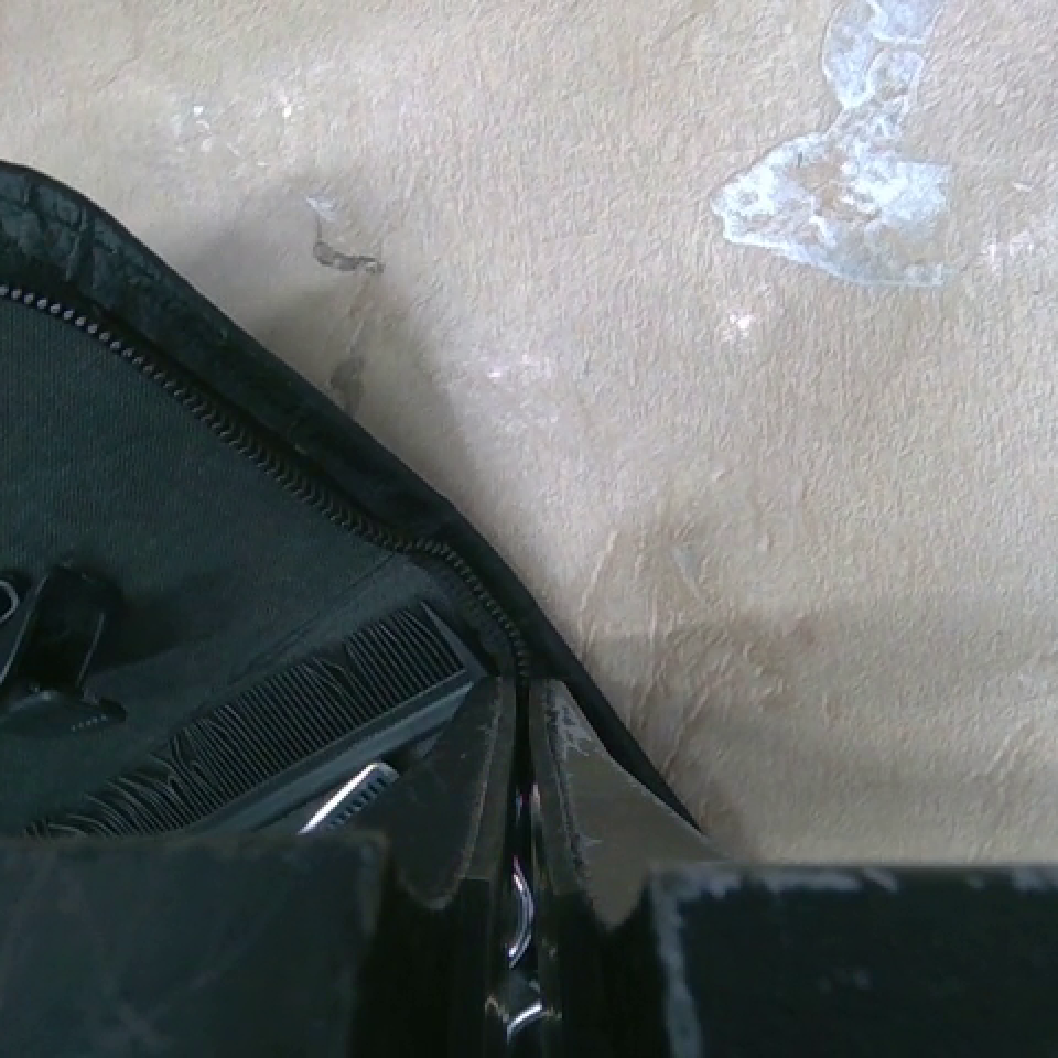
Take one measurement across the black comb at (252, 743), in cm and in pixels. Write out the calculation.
Real size ≈ 2.2 cm
Edges: (229, 698), (287, 810)
Size in pixels = √((287 - 229)² + (810 - 698)²) = 126 px
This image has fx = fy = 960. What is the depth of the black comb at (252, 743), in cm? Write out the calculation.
Distance from the camera = focal length · real size / size in pixels = 960 · 2.2 / 126 = 16.8 cm
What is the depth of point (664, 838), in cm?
8.4
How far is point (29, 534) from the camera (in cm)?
15.5
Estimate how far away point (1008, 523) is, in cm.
13.3
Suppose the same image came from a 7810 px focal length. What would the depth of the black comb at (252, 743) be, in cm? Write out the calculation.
Distance from the camera = focal length · real size / size in pixels = 7810 · 2.2 / 126 = 136.4 cm
